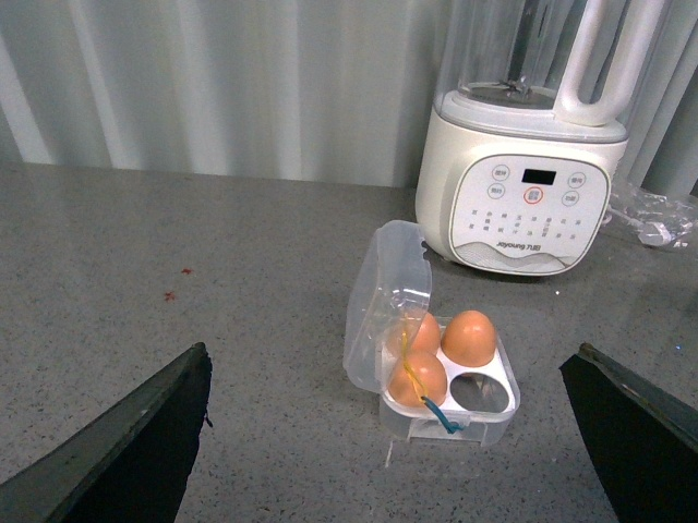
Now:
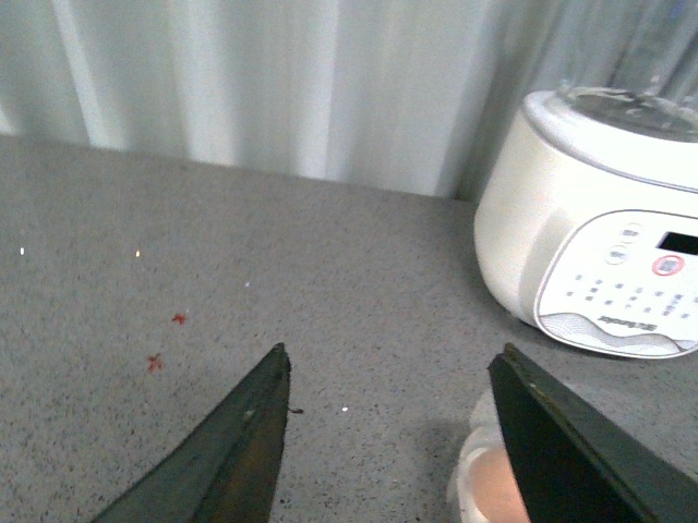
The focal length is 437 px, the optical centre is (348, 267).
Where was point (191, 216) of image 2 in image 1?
[194, 210]
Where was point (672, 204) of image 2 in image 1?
[524, 149]
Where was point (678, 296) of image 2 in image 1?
[549, 220]
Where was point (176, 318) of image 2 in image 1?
[184, 271]
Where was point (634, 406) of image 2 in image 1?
[533, 311]
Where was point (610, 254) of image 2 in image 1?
[491, 190]
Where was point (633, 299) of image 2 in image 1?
[517, 225]
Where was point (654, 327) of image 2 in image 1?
[539, 247]
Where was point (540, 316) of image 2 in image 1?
[455, 248]
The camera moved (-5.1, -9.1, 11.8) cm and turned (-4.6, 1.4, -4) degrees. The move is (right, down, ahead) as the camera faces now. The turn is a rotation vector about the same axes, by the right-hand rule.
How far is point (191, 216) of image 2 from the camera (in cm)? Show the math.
Same point in image 1: (194, 210)
Lens distortion: small
With the camera's turn undone = (194, 210) rotated by (4.6, -1.4, 4) degrees = (185, 162)
Shift in y = 162 - 216 = -54 px
Pixels from centre = 162 - 267 = -105 px
Depth = (focal length · move down - pixels from centre · move ahead) / shift = (437 · (-9.1) - (-105) · 11.8) / (-54) = (-3976.7 - (-1239)) / (-54) = -2737.7 / (-54) = 50.7 cm
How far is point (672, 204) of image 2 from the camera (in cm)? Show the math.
Same point in image 1: (524, 149)
Lens distortion: small
With the camera's turn undone = (524, 149) rotated by (4.6, -1.4, 4) degrees = (525, 124)
Shift in x = 525 - 672 = -147 px
Pixels from centre = 525 - 348 = 177 px
Depth = (focal length · move right - pixels from centre · move ahead) / shift = (437 · (-5.1) - 177 · 11.8) / (-147) = (-2228.7 - 2088.6) / (-147) = -4317.3 / (-147) = 29.4 cm
